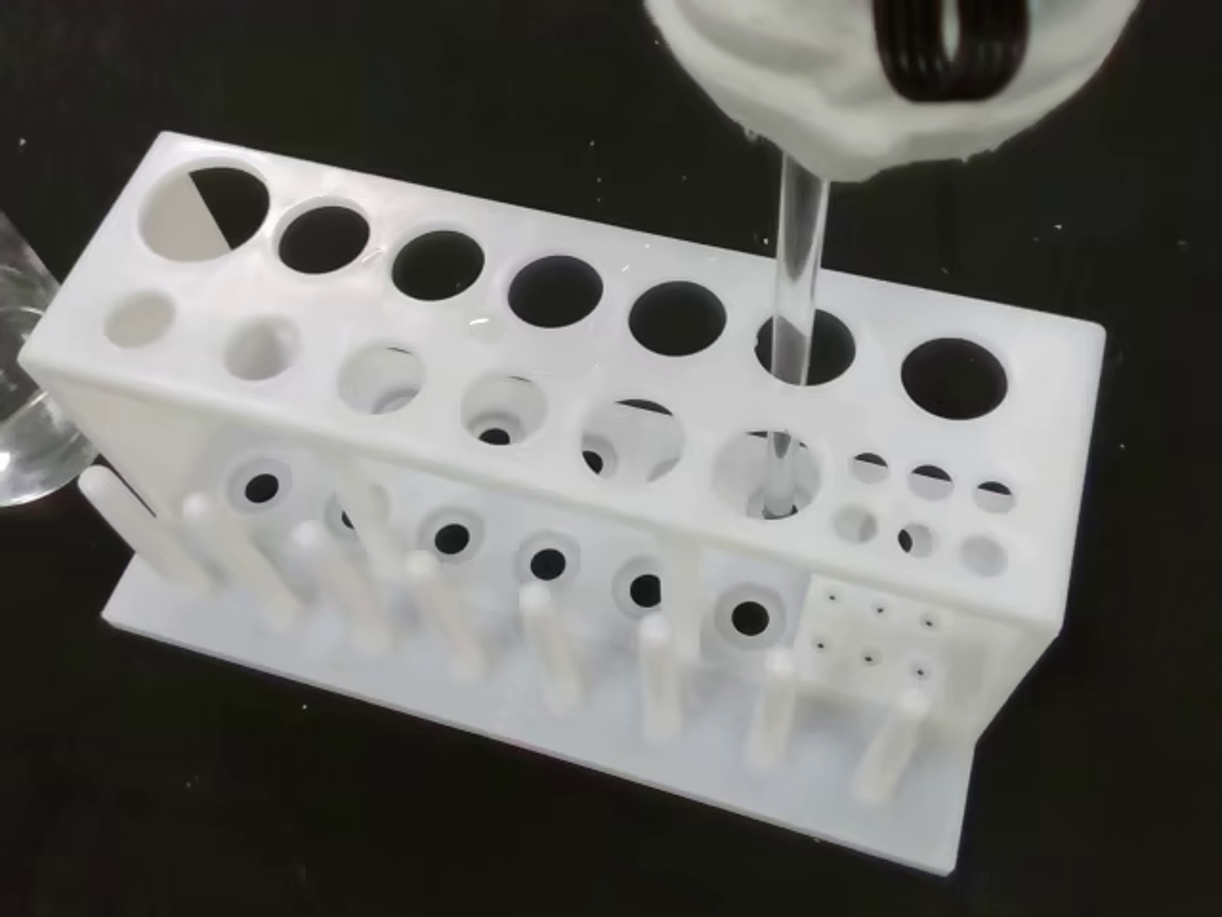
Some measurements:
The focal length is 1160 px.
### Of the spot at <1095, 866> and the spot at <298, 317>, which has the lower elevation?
The spot at <1095, 866>

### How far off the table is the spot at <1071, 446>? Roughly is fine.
Approximately 9 cm

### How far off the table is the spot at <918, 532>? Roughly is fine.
Approximately 8 cm

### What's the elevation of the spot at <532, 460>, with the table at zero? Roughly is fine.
Approximately 9 cm

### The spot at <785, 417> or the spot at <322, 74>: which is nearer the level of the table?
The spot at <322, 74>

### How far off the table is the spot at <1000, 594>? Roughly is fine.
Approximately 9 cm

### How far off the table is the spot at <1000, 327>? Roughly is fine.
Approximately 9 cm

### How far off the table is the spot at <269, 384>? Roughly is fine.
Approximately 9 cm

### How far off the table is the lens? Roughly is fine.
Approximately 30 cm

